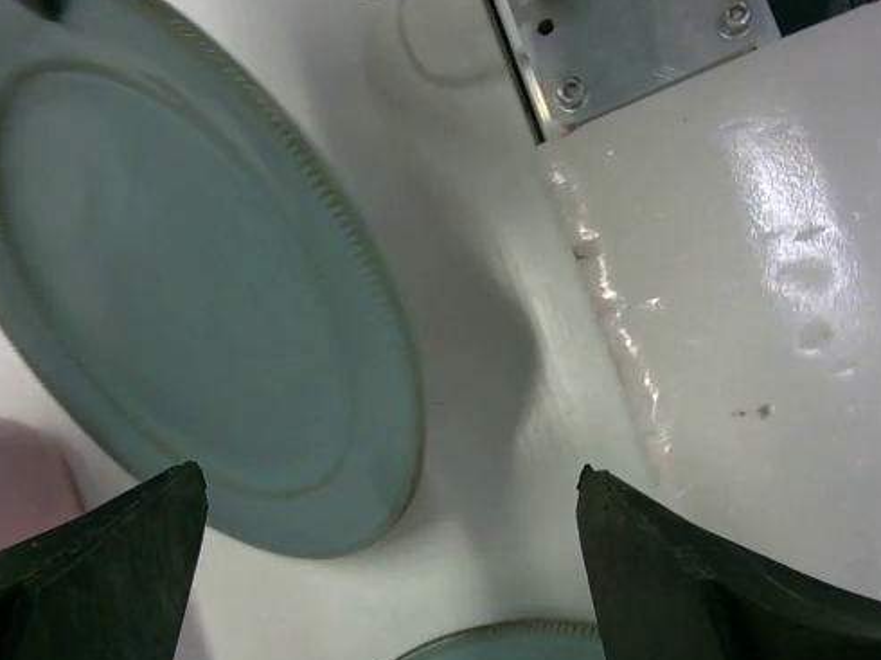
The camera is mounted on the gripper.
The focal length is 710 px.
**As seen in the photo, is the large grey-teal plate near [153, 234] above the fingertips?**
Yes

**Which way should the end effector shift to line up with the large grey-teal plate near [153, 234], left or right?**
Left

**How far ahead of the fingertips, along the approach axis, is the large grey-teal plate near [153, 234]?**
Approximately 11.3cm

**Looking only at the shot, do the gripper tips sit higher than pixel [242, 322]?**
No

